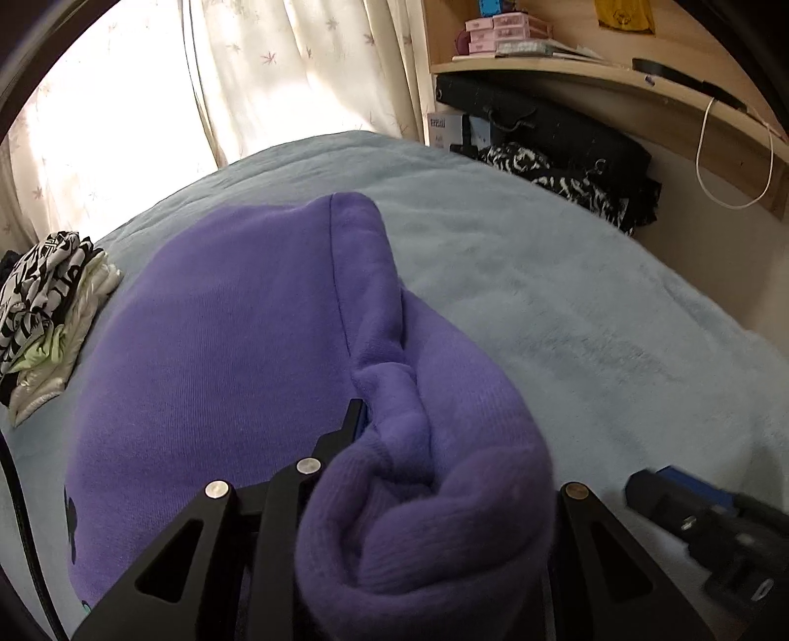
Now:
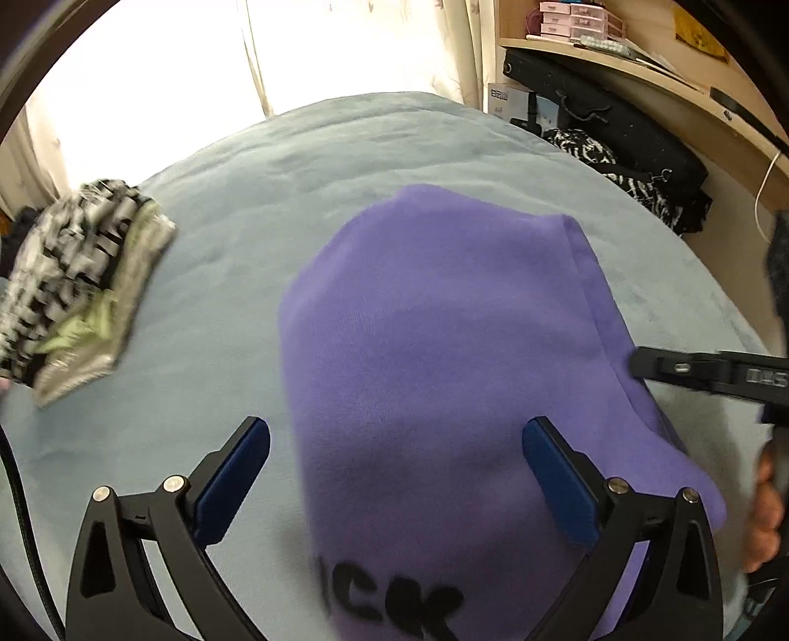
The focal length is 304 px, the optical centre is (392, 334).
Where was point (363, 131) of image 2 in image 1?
[285, 174]
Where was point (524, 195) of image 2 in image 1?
[408, 207]
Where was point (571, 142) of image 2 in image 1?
[502, 156]
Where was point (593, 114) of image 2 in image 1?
[520, 122]
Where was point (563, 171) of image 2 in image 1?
[465, 179]
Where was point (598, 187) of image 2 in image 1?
[500, 186]
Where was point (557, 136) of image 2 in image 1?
[490, 152]
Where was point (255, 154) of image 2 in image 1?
[195, 205]
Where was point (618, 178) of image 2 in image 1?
[548, 181]
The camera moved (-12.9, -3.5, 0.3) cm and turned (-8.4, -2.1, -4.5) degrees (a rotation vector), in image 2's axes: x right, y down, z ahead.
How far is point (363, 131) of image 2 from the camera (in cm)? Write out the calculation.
Match in image 1: (285, 174)
Lens distortion: too large to triangulate
Estimated depth ≈ 54.4 cm
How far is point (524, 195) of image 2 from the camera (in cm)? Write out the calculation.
Match in image 1: (408, 207)
Lens distortion: too large to triangulate
Estimated depth ≈ 35.5 cm
